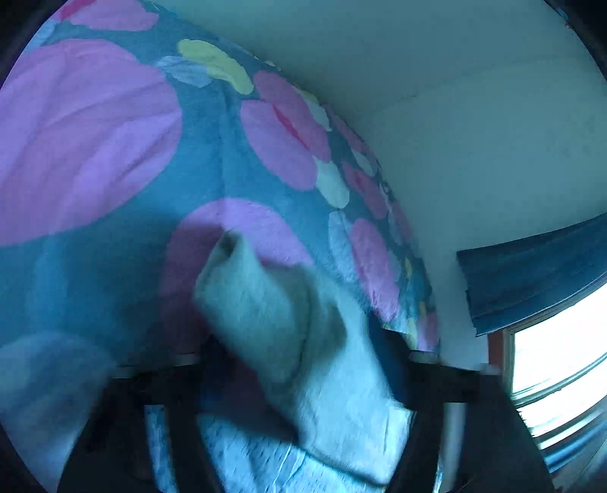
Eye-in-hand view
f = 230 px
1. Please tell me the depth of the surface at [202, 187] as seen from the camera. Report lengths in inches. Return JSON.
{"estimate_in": 4.7}
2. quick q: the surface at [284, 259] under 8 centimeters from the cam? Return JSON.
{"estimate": false}
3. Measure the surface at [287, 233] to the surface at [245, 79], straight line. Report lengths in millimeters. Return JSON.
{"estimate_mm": 186}
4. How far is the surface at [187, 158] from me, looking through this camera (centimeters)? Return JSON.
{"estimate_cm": 11.5}
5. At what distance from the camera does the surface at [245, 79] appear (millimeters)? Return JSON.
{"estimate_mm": 197}
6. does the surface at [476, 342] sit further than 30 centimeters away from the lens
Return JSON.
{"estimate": true}
